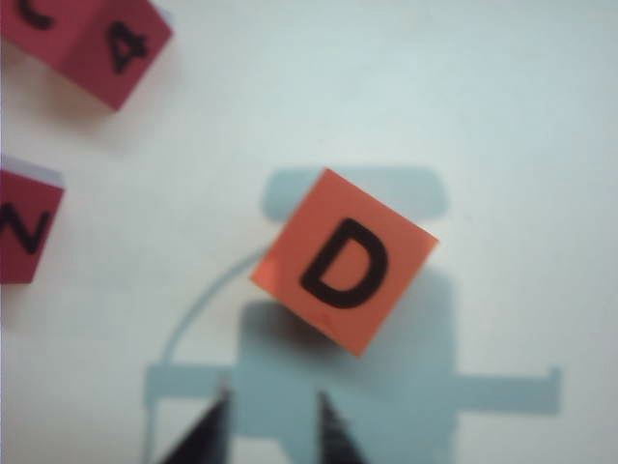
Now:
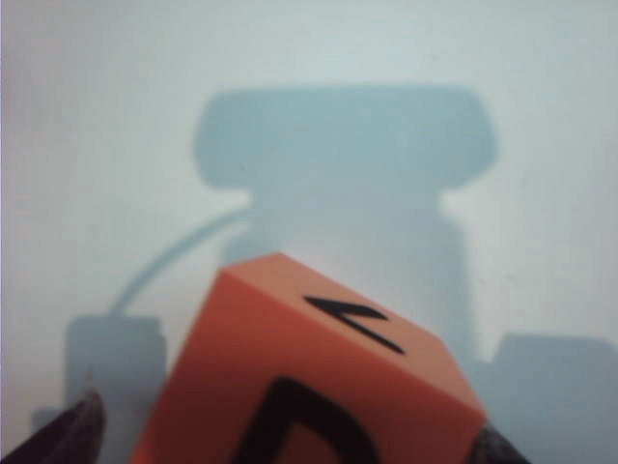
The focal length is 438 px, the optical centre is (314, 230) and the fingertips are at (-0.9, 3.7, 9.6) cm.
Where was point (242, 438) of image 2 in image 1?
[323, 245]
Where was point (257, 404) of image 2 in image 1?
[332, 229]
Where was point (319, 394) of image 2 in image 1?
[363, 226]
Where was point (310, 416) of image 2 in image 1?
[358, 236]
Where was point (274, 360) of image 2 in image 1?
[344, 209]
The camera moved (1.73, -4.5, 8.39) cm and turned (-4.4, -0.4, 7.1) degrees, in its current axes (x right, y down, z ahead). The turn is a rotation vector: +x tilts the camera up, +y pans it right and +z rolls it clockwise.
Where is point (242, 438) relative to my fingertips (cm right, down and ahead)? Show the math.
Same point in image 1: (323, 245)
Lens distortion: small
With the camera's turn undone = (323, 245) rotated by (4.4, 0.4, -7.1) degrees = (326, 210)
Parallax in y = 210 − 438 = -228 px
Pixels from centre = 210 − 230 = -20 px
Depth = (focal length × move down − pixels from centre × move ahead) ÷ parallax = (438 × (-4.5) − (-20) × 8.39) ÷ (-228) = (-1971 − (-167.8)) ÷ (-228) = -1803.2 ÷ (-228) = 7.9 cm
Right of the camera = (x − centre x) × depth ÷ focal length = (242 − 314) × 7.9 ÷ 438 = -1.3 cm
Down from the camera = (y − centre y) × depth ÷ focal length = (438 − 230) × 7.9 ÷ 438 = 3.8 cm
Offset = (right, down, depth) − fingertips = (-1.3, 3.8, 7.9) − (-0.9, 3.7, 9.6) = (-0.4, 0.1, -1.7) cm
Between the fingers? yes
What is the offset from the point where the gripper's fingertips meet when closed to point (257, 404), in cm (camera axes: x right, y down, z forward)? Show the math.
Same point in image 1: (332, 229)
Lens distortion: small
With the camera's turn undone = (332, 229) rotated by (4.4, 0.4, -7.1) degrees = (333, 193)
Parallax in y = 193 − 404 = -211 px
Pixels from centre = 193 − 230 = -37 px
Depth = (focal length × move down − pixels from centre × move ahead) ÷ parallax = (438 × (-4.5) − (-37) × 8.39) ÷ (-211) = (-1971 − (-310.43)) ÷ (-211) = -1660.57 ÷ (-211) = 7.9 cm
Right of the camera = (x − centre x) × depth ÷ focal length = (257 − 314) × 7.9 ÷ 438 = -1.0 cm
Down from the camera = (y − centre y) × depth ÷ focal length = (404 − 230) × 7.9 ÷ 438 = 3.1 cm
Offset = (right, down, depth) − fingertips = (-1.0, 3.1, 7.9) − (-0.9, 3.7, 9.6) = (-0.1, -0.6, -1.7) cm
Between the fingers? maybe
